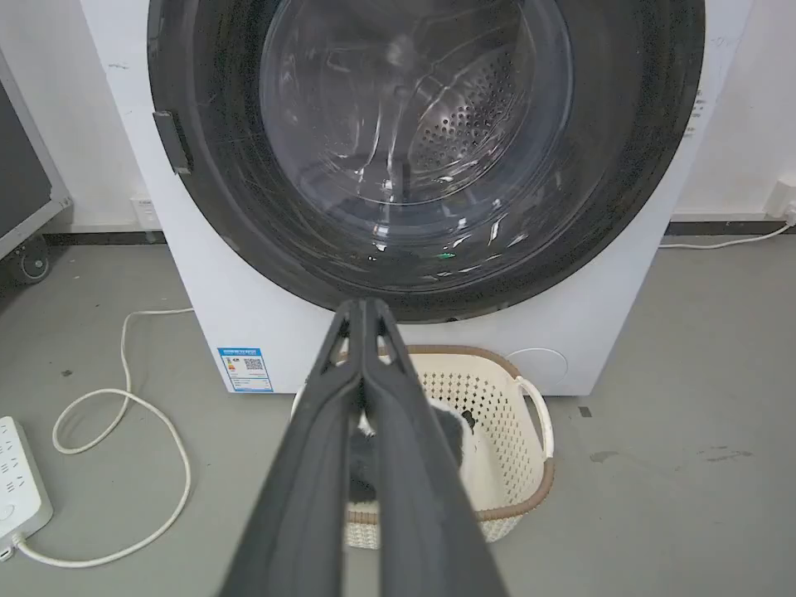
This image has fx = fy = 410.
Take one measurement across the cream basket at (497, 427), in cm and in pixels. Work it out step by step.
Physical size ≈ 22.9 cm
Edges: (464, 346), (531, 510)
Size in pixels = √((531 − 464)² + (510 − 346)²) = 177 px
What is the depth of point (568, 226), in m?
0.42
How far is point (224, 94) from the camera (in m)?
0.39
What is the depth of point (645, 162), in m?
0.37
